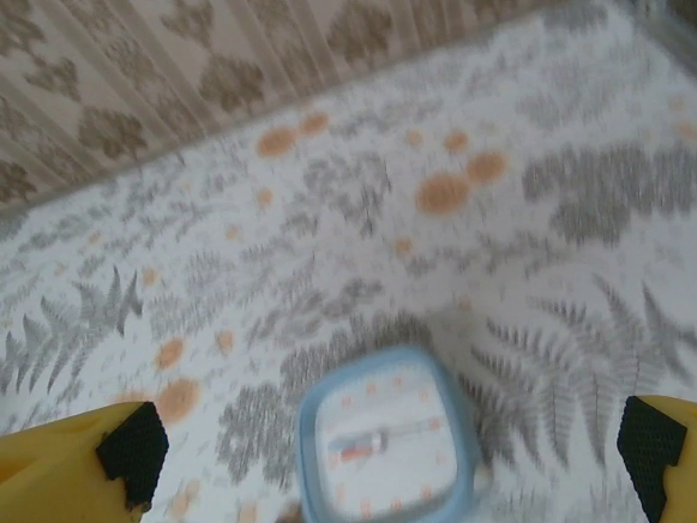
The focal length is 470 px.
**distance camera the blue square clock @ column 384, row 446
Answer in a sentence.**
The camera depth at the blue square clock @ column 384, row 446 is 236 mm.

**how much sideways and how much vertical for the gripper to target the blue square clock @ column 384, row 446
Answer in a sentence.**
To center the blue square clock @ column 384, row 446 on the tool axis, the gripper moves 2 mm to the left and 122 mm down.

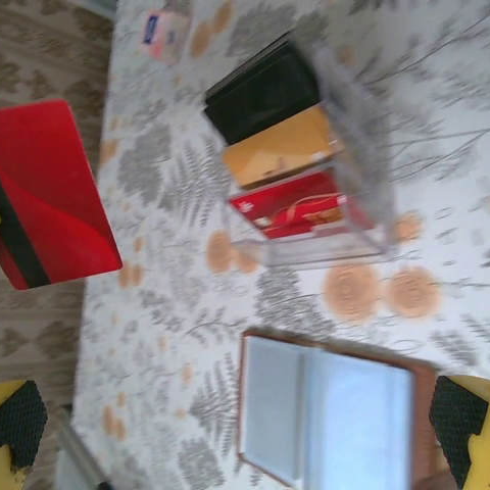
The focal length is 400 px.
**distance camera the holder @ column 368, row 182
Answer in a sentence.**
The camera depth at the holder @ column 368, row 182 is 234 mm.

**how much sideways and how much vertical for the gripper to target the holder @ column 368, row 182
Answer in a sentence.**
To center the holder @ column 368, row 182 on the tool axis, the gripper moves 79 mm to the right and 6 mm up.

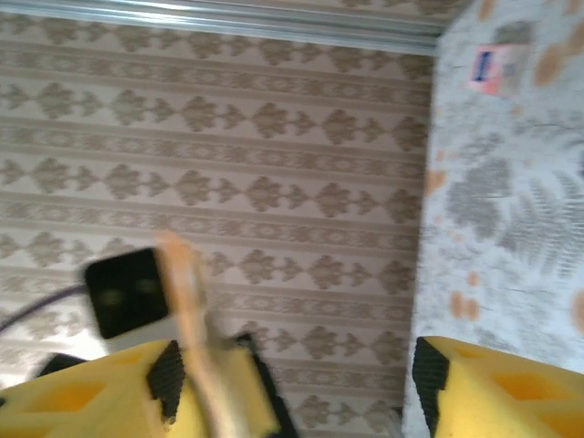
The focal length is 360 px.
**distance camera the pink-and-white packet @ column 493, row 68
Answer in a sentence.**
The camera depth at the pink-and-white packet @ column 493, row 68 is 398 mm.

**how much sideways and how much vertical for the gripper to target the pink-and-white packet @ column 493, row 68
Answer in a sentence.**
To center the pink-and-white packet @ column 493, row 68 on the tool axis, the gripper moves 226 mm to the right and 57 mm up.

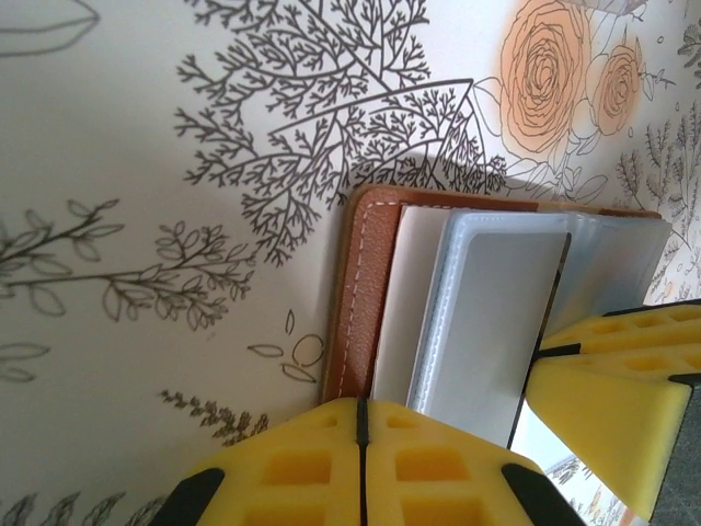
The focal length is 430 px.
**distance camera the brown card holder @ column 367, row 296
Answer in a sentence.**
The camera depth at the brown card holder @ column 367, row 296 is 86 mm.

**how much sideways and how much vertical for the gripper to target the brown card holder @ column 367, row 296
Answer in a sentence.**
To center the brown card holder @ column 367, row 296 on the tool axis, the gripper moves 1 mm to the right and 28 mm up.

